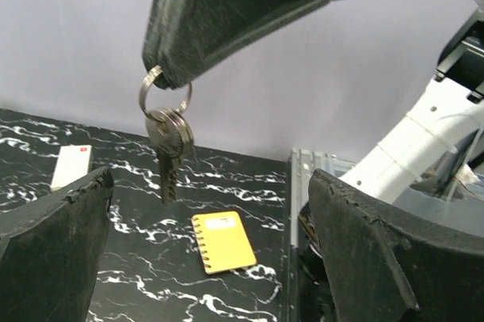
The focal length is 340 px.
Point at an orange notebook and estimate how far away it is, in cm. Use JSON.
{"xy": [226, 250], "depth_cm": 53.1}
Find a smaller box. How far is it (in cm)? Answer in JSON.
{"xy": [74, 160], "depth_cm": 62.5}
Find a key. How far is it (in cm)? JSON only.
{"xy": [169, 132], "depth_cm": 11.7}
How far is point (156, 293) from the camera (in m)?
0.476
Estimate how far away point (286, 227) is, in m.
0.592
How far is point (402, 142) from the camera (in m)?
0.399
